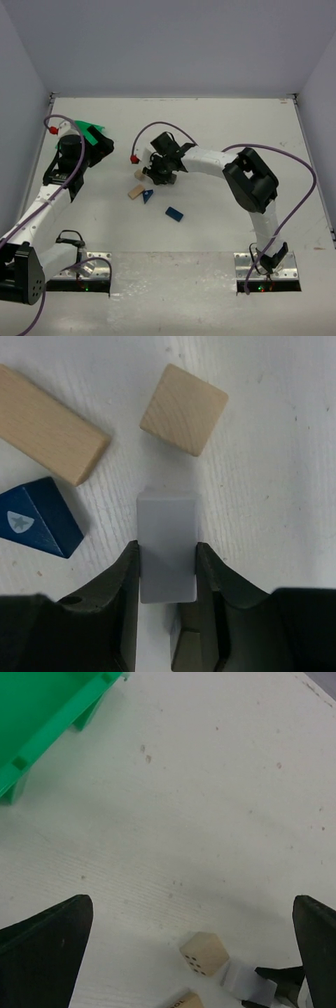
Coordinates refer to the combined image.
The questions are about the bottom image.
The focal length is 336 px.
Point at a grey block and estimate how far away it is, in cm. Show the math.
Pixel: (247, 980)
Endpoints: (242, 999), (255, 971)
Size in pixels = √((255 - 242)² + (999 - 971)²) = 31 px
True size ≈ 3.3 cm
Depth = focal length × true size / size in pixels = 336 × 3.3 / 31 = 35.8 cm
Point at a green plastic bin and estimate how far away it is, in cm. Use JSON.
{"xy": [5, 714], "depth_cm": 26.6}
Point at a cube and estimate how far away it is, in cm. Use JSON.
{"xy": [205, 956], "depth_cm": 30.9}
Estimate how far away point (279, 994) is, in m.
0.370
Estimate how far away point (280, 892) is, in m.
0.408
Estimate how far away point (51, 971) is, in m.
0.111
